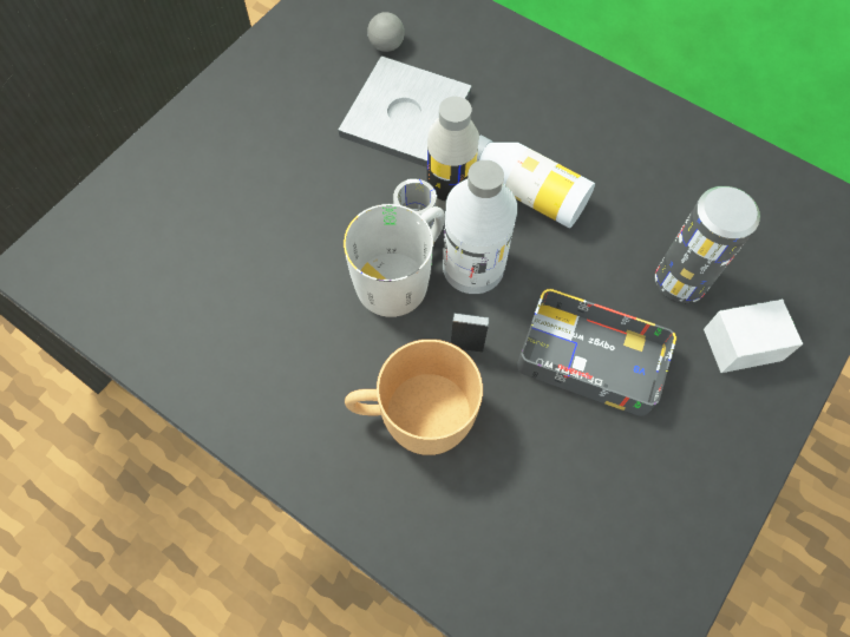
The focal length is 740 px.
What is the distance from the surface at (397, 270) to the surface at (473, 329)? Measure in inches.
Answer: 4.8 inches.
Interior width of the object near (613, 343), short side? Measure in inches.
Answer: 3.0 inches.
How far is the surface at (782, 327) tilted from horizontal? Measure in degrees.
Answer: 0°.
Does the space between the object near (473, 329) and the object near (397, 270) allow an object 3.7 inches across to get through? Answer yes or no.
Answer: No.
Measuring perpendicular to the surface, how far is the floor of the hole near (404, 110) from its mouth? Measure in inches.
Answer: 0.3 inches.
